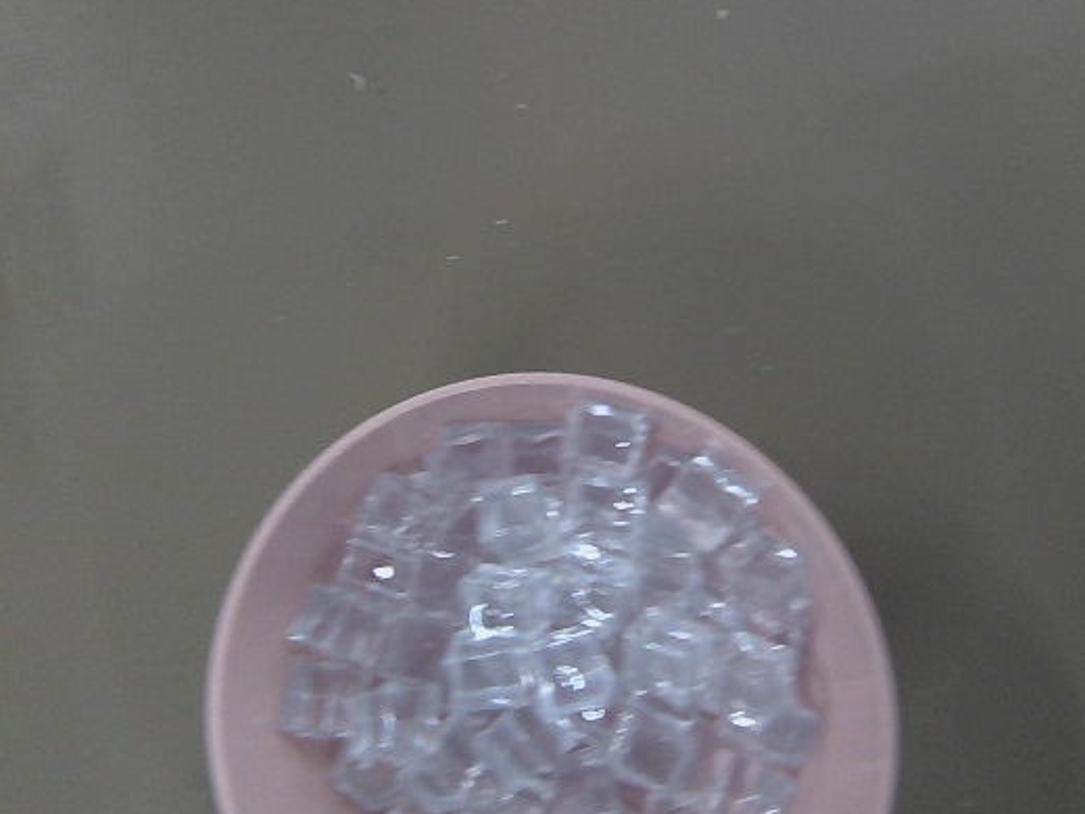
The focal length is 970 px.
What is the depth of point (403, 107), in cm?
40.3
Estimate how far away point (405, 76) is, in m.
0.405
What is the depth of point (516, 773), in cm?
32.3
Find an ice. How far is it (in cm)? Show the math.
Location: (318, 691)
Edge pixels: (316, 738), (332, 663)
Apparent span = √((332 - 316)² + (738 - 663)²) = 77 px
Actual span ≈ 2.7 cm
Distance from the camera = focal length × actual span / apparent span = 970 × 2.7 / 77 = 34.0 cm
